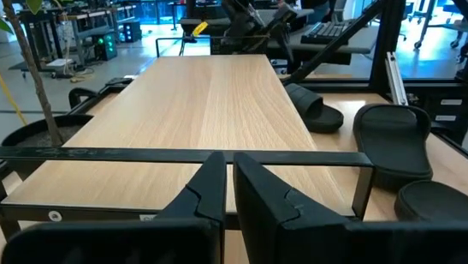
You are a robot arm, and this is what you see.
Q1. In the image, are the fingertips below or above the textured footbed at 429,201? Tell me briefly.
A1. The fingertips appear above the textured footbed at 429,201 in the image.

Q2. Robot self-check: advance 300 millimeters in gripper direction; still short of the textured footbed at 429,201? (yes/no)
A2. No.

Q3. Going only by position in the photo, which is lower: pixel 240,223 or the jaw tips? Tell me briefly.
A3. In the photo, pixel 240,223 appears lower than the jaw tips.

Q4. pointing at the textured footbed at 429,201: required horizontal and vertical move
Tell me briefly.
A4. About 245 millimeters right and 144 millimeters down.

